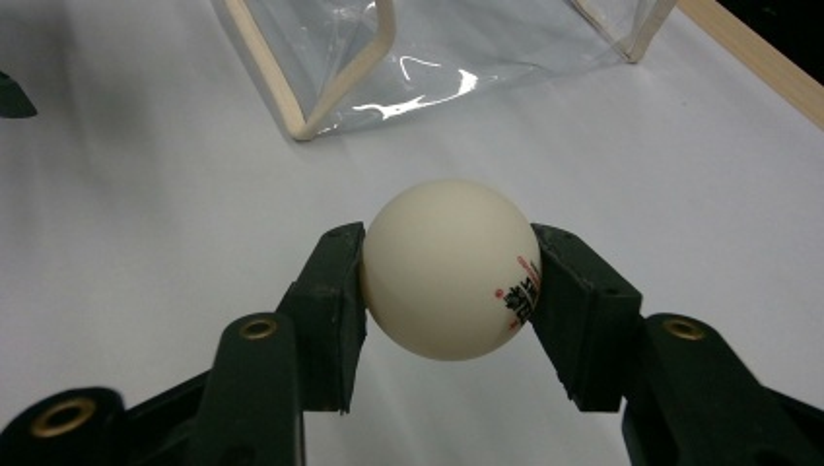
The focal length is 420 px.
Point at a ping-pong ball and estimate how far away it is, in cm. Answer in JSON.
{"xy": [449, 266], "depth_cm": 6.9}
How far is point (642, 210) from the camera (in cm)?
22.5
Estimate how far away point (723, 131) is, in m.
0.269
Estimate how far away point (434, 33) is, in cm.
27.5
